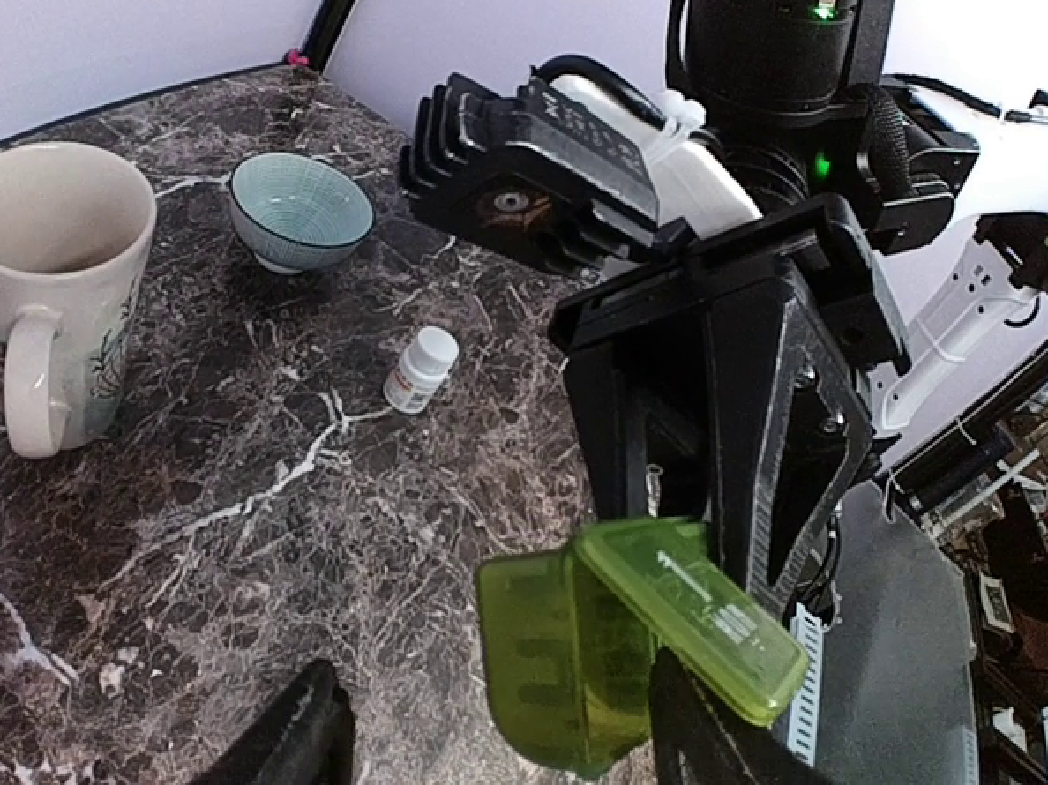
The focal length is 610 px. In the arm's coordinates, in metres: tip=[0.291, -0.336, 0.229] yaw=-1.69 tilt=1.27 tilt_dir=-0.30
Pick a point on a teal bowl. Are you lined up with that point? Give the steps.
Teal bowl: at (302, 216)
Going straight down, the gripper lands at: (504, 684)
Gap right in the image ≈ -0.071 m
Gap up in the image ≈ 0.381 m
Image right, in the arm's axes = (cos(yaw), sin(yaw)) = (cos(-1.69), sin(-1.69)) = (-0.119, -0.993)
Image up, in the arm's axes = (-sin(yaw), cos(yaw)) = (0.993, -0.119)
Move = gap right × image right + gap up × image up = -0.071 × (-0.119, -0.993) + 0.381 × (0.993, -0.119) = (0.387, 0.025) m
Goal = tip + move = (0.291, -0.336) + (0.387, 0.025) = (0.678, -0.311) m
Distance to move = √(0.387² + 0.025²) = 0.388 m
Lined up (within 0.02 m)? 0.388 ≥ 0.02, so no
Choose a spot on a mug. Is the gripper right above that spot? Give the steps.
Mug: at (55, 219)
Going straight down, the gripper lands at: (504, 684)
Gap right in the image ≈ -0.183 m
Gap up in the image ≈ 0.193 m
Image right, in the arm's axes = (cos(yaw), sin(yaw)) = (cos(-1.69), sin(-1.69)) = (-0.119, -0.993)
Image up, in the arm's axes = (-sin(yaw), cos(yaw)) = (0.993, -0.119)
Move = gap right × image right + gap up × image up = -0.183 × (-0.119, -0.993) + 0.193 × (0.993, -0.119) = (0.213, 0.159) m
Goal = tip + move = (0.291, -0.336) + (0.213, 0.159) = (0.504, -0.177) m
Distance to move = √(0.213² + 0.159²) = 0.266 m
Lined up (within 0.02 m)? 0.266 ≥ 0.02, so no
